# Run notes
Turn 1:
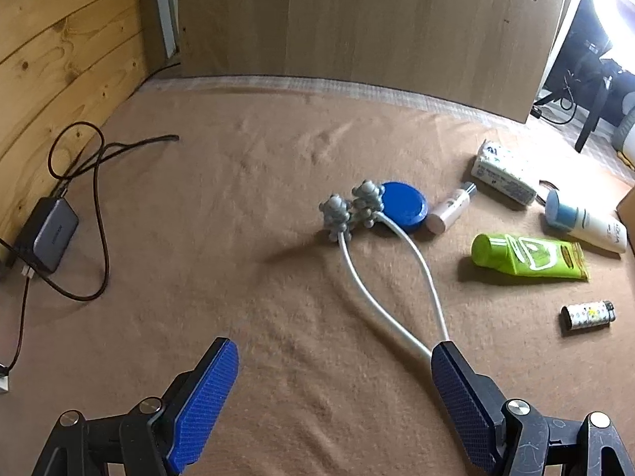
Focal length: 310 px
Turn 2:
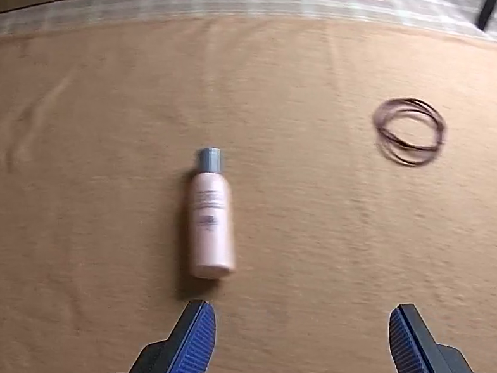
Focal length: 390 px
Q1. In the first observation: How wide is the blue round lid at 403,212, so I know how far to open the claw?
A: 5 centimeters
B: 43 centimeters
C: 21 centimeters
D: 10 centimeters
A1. A: 5 centimeters

